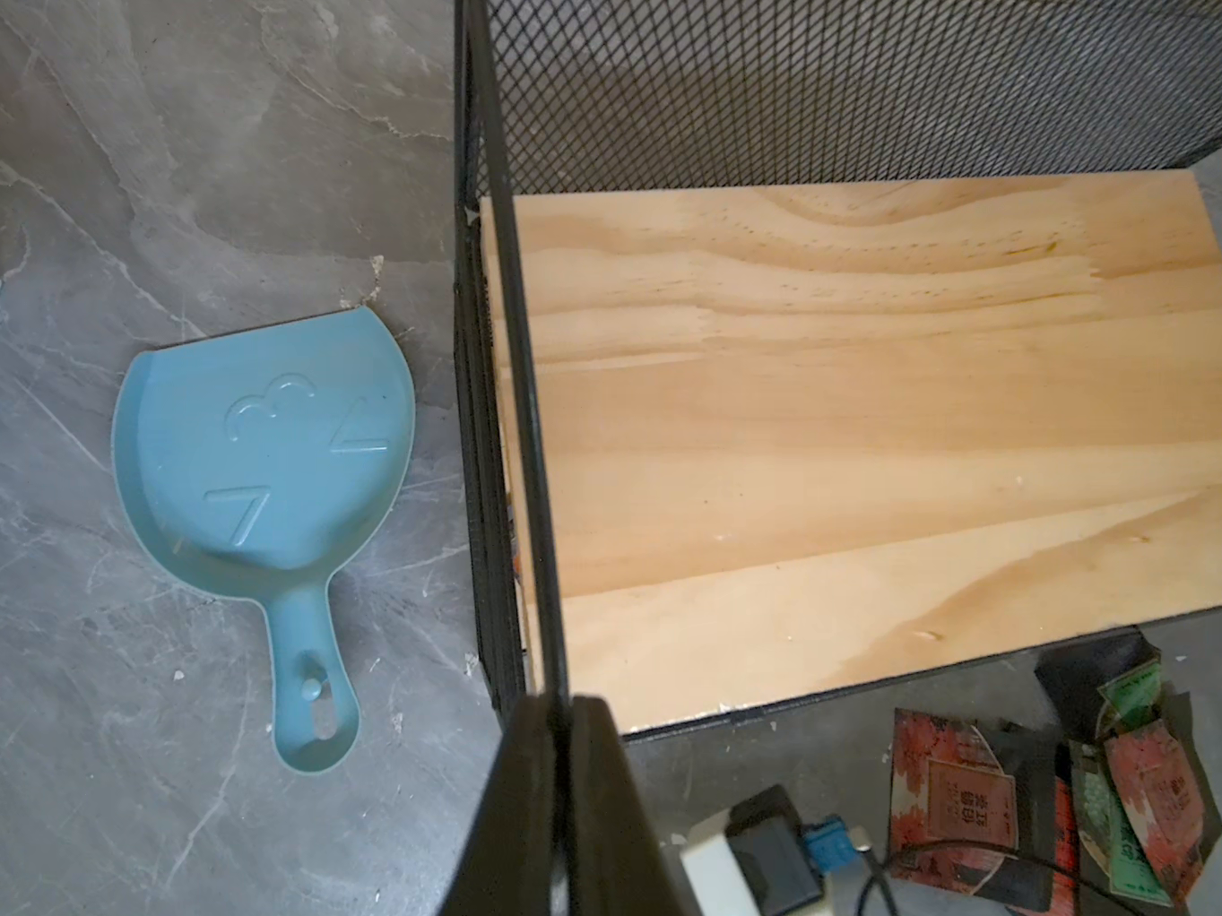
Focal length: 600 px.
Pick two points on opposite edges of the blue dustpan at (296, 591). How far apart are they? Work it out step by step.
True size: about 20.4 cm
Edges: (243, 333), (332, 765)
Apparent size = sqrt((332 - 243)^2 + (765 - 333)^2) = 441 px
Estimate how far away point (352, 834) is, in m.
0.290
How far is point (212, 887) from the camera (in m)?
0.277
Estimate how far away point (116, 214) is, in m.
0.324
